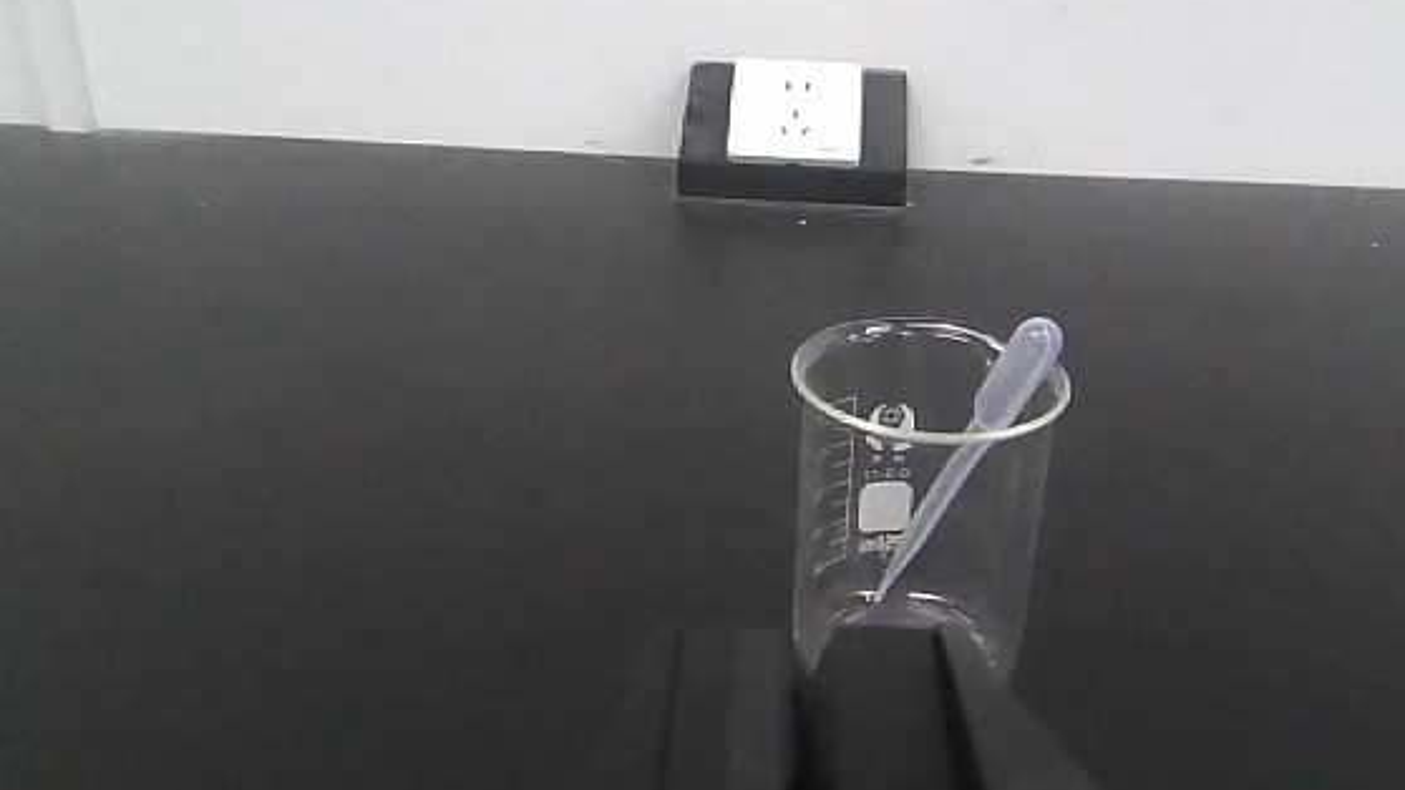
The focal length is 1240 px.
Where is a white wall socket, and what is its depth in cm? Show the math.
Location: (791, 111)
Edge pixels: (732, 109), (862, 115)
Size in pixels = sqrt((862 - 732)^2 + (115 - 109)^2) = 130 px
True size ≈ 8.4 cm
Distance from the camera = focal length * true size / size in pixels = 1240 * 8.4 / 130 = 80.1 cm
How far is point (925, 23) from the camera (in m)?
0.822
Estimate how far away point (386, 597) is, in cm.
39.6
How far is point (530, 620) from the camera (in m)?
0.388
